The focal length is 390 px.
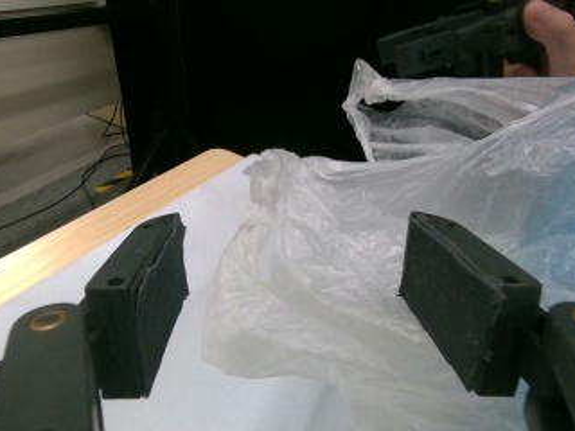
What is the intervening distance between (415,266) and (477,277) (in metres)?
0.022

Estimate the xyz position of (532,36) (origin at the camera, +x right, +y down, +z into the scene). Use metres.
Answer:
(0.175, -0.128, 0.292)

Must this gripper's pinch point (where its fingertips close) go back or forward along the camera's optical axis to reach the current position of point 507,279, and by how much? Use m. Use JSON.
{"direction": "back", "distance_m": 0.043}

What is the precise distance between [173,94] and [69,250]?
1.162m

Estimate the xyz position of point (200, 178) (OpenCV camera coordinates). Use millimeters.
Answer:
(-129, -54, 567)

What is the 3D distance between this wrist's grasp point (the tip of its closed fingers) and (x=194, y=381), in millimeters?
245

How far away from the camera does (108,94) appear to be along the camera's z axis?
168.7 centimetres

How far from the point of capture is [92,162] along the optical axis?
5.824 ft

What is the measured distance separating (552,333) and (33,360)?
80 millimetres

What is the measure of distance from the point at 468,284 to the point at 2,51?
162.6 cm

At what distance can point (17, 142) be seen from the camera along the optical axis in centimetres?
176.8

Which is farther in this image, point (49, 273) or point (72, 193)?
point (72, 193)

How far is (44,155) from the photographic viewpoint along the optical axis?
1.740 metres

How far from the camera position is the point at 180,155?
1.576 meters

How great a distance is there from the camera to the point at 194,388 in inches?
11.96

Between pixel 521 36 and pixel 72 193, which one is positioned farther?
pixel 72 193

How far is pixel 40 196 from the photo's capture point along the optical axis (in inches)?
59.62

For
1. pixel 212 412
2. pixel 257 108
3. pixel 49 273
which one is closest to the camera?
pixel 212 412

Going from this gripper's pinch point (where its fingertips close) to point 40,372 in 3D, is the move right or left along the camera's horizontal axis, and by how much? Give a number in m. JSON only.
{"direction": "left", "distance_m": 0.036}

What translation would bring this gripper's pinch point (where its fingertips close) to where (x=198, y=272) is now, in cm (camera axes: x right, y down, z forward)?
(-9.4, 5.2, 28.9)

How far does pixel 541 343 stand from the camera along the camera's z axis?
2.60 inches

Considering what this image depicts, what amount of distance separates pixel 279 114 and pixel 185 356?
1.110 m

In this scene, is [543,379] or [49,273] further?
[49,273]

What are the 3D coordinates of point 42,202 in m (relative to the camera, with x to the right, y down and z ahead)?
(-0.985, -0.054, 1.488)

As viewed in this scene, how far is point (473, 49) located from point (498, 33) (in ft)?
0.060

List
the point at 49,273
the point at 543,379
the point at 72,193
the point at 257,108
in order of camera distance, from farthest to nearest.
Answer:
1. the point at 72,193
2. the point at 257,108
3. the point at 49,273
4. the point at 543,379

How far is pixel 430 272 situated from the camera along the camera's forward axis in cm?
8.9
